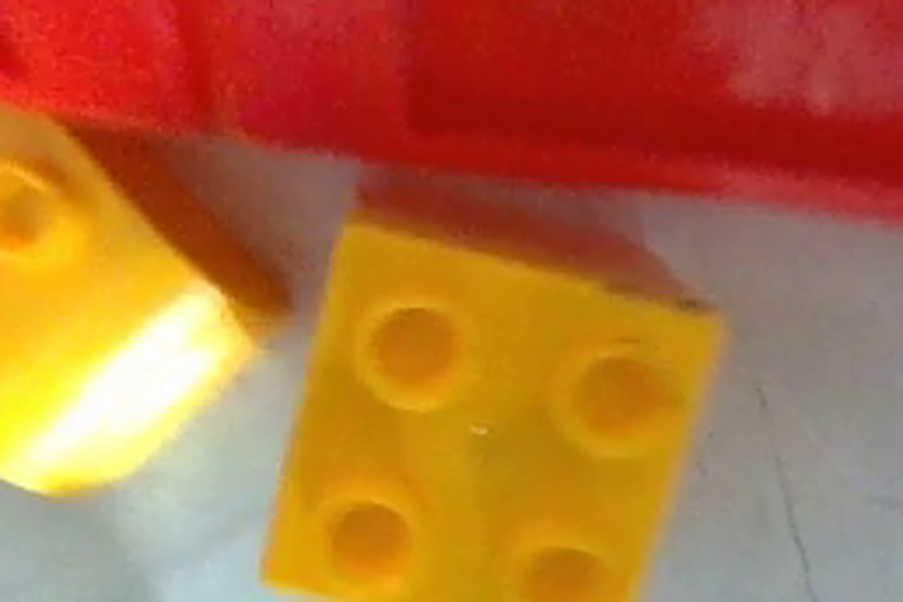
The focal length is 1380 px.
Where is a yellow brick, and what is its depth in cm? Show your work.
Pixel: (505, 390)
Edges: (308, 385), (679, 470)
Apparent size = √((679 - 308)² + (470 - 385)²) = 381 px
True size ≈ 3.2 cm
Depth = focal length · true size / apparent size = 1380 · 3.2 / 381 = 11.6 cm
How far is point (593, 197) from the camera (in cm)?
14.6
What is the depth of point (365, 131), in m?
0.110
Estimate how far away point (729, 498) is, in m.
0.153
